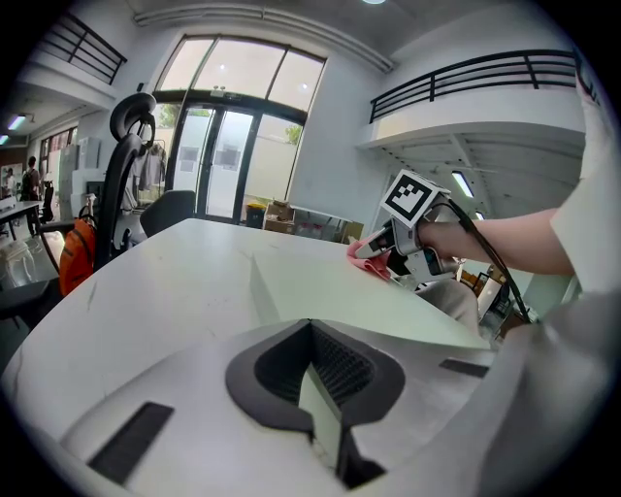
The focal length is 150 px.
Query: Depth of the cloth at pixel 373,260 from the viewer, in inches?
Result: 10.5
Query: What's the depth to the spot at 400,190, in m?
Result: 0.184
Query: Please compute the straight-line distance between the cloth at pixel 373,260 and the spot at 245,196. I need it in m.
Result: 3.190
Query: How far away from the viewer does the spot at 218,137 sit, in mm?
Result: 2226
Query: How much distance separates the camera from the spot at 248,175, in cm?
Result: 273.0
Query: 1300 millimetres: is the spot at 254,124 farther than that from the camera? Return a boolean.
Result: True
